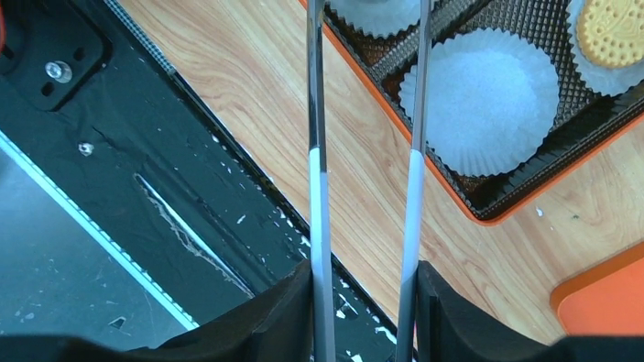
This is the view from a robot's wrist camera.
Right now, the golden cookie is 211 millimetres from the gripper tips.
